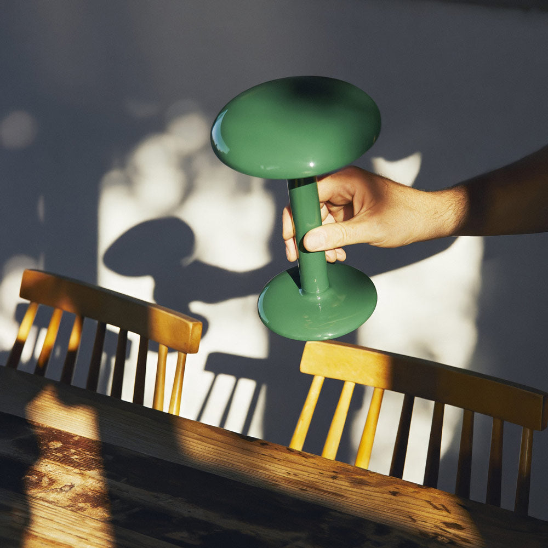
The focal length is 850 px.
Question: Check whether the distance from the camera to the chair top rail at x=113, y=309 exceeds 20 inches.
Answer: Yes.

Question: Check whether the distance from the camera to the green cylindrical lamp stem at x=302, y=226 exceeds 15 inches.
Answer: Yes.

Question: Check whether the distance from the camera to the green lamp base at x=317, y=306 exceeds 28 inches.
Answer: Yes.

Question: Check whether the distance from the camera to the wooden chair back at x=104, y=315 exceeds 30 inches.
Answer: Yes.

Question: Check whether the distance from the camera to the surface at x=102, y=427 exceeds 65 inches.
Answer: No.

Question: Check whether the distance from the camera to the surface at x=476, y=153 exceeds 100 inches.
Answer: No.

